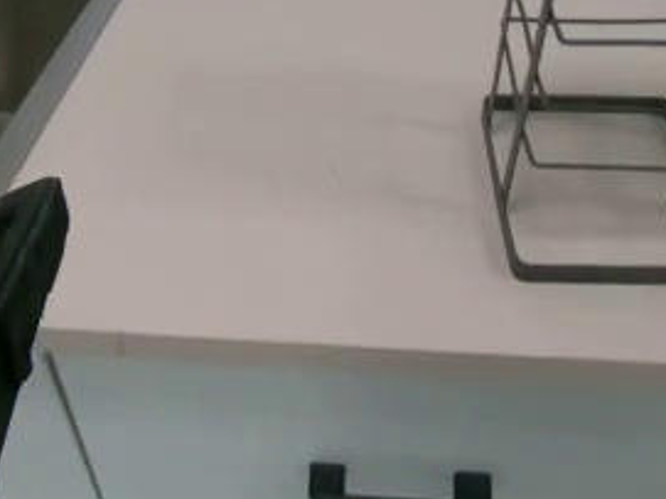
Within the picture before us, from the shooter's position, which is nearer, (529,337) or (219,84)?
(529,337)

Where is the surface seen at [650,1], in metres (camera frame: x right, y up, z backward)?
(0.234, 0.184, -0.600)

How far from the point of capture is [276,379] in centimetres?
38.4

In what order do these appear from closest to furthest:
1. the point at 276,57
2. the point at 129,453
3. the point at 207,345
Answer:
the point at 207,345 → the point at 129,453 → the point at 276,57

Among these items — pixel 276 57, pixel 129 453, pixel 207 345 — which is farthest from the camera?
pixel 276 57

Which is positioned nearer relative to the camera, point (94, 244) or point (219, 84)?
point (94, 244)

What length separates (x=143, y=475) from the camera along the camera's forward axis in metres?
0.456

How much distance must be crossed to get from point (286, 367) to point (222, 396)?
63mm

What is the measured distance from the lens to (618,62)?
53.2 centimetres

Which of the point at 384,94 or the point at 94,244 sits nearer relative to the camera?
the point at 94,244

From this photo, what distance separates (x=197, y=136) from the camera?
18.40 inches

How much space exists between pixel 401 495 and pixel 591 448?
0.108 meters

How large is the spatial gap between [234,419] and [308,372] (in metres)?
0.059

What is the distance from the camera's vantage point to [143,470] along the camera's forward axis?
17.87 inches

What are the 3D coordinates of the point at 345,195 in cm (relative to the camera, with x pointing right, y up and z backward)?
(0.6, 2.8, -42.4)

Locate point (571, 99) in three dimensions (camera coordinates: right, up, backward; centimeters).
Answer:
(14.3, 9.0, -48.7)

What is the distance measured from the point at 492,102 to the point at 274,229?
16.3 cm

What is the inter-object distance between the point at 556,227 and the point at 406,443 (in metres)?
0.133

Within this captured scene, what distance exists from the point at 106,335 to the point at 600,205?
25.3 centimetres

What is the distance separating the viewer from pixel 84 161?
0.448 meters

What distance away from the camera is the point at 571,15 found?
0.585 metres

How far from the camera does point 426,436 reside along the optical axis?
406 millimetres

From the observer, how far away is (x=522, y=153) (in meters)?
0.450
